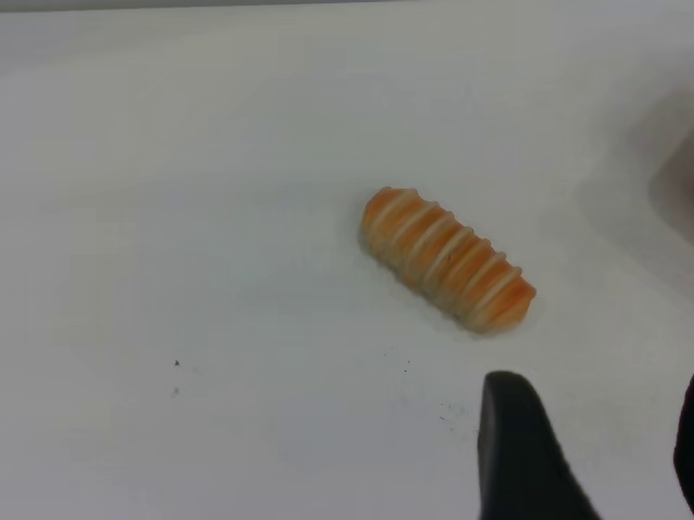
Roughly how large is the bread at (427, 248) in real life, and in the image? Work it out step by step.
Physical span ≈ 14.5 cm
Endpoints: (367, 203), (521, 318)
Apparent span = √((521 - 367)² + (318 - 203)²) = 192 px
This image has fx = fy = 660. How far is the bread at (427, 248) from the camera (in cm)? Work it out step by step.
Depth = focal length · physical span / apparent span = 660 · 14.5 / 192 = 49.8 cm
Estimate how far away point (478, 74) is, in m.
0.62
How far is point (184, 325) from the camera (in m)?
0.49
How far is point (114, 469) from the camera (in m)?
0.45
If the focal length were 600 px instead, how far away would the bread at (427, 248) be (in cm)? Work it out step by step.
Depth = focal length · physical span / apparent span = 600 · 14.5 / 192 = 45.3 cm
